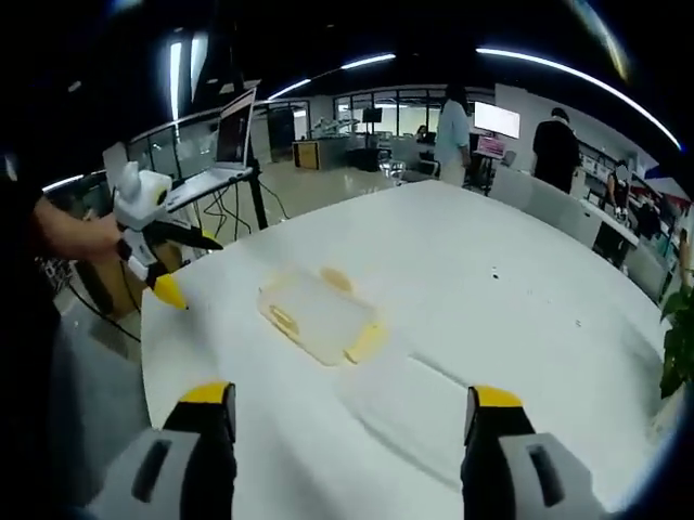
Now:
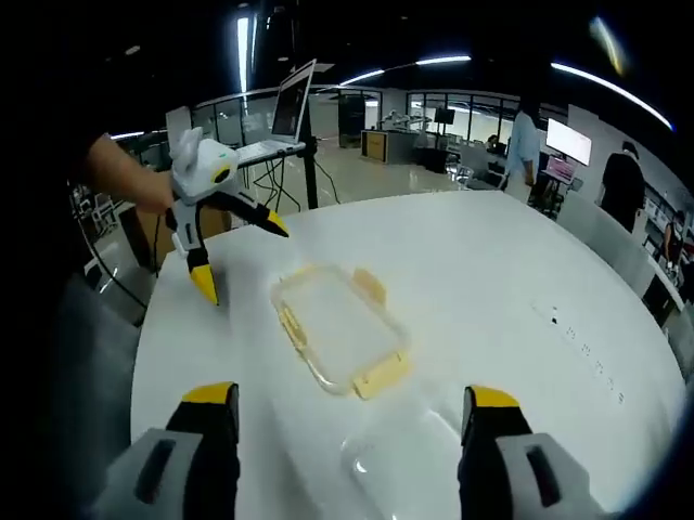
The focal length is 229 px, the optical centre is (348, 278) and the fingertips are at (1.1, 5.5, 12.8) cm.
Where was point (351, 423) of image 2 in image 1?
[348, 382]
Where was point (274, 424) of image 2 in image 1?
[278, 415]
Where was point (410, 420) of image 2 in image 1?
[395, 369]
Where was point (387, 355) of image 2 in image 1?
[365, 327]
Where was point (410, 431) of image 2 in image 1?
[398, 377]
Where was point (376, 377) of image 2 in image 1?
[361, 344]
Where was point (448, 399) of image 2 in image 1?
[423, 349]
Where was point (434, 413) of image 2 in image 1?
[412, 359]
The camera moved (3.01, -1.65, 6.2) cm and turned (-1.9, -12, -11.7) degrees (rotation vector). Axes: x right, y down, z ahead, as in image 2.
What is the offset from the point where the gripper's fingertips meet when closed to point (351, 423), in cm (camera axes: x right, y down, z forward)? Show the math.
Match in image 1: (348, 382)
Lens distortion: too large to triangulate
Depth ~ 17.6 cm
Right of the camera ~ 0.3 cm
Down from the camera ~ 13.0 cm
From the fingertips = (right, down, depth) - fingertips = (0.3, 13.0, 17.6) - (1.1, 5.5, 12.8) = (-0.8, 7.5, 4.8) cm
Between the fingers? no
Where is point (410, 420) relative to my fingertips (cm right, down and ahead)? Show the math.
Match in image 1: (395, 369)
Lens distortion: too large to triangulate
Depth ~ 17.5 cm
Right of the camera ~ 5.6 cm
Down from the camera ~ 13.0 cm
From the fingertips = (right, down, depth) - fingertips = (5.6, 13.0, 17.5) - (1.1, 5.5, 12.8) = (4.5, 7.5, 4.7) cm
Between the fingers? no
